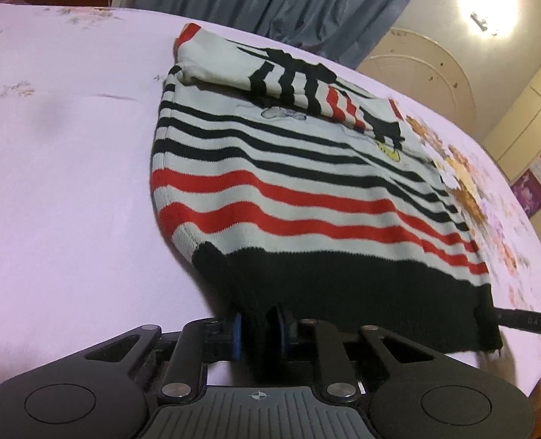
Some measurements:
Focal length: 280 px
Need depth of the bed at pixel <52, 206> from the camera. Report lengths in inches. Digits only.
5.4
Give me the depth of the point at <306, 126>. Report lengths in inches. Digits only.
12.6
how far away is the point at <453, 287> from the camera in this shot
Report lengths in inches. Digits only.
9.5
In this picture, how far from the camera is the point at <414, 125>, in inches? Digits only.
23.0
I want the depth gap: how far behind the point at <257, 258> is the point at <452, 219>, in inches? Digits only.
7.6
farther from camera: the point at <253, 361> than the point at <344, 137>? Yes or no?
No
